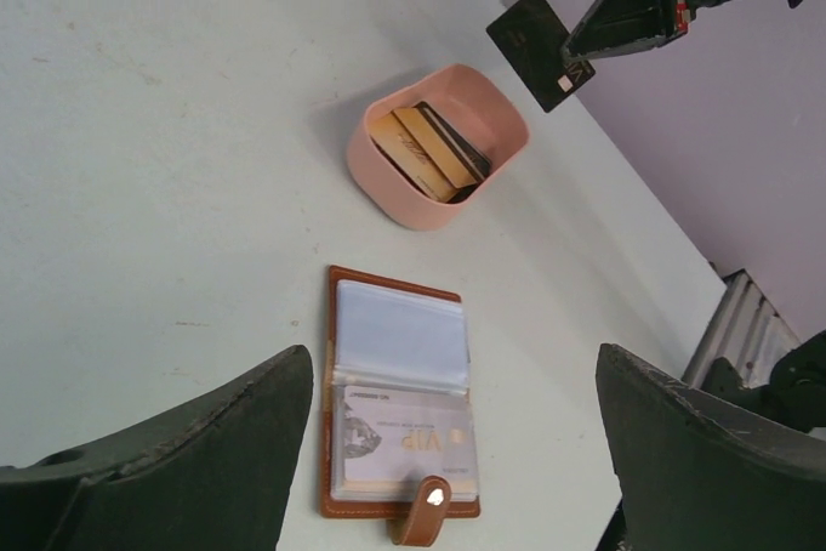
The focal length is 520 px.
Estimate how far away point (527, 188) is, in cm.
52.2
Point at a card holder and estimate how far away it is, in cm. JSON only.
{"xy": [336, 509], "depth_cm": 27.5}
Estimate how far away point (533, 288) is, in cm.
45.7
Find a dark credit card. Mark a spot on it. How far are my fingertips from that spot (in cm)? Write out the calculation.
Where the fingertips would meet: pixel (453, 355), depth ≈ 14.9 cm
Dark credit card: pixel (529, 33), depth ≈ 42.9 cm
Ahead = object depth - fingertip depth = 42.9 - 14.9 = 28.0 cm
Right of the fingertips ≈ 6.0 cm
Down from the fingertips ≈ -23.3 cm
Distance = sqrt(ahead^2 + right^2 + down^2) = sqrt(28.0^2 + 6.0^2 + (-23.3)^2) = 36.9 cm
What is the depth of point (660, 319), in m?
0.550
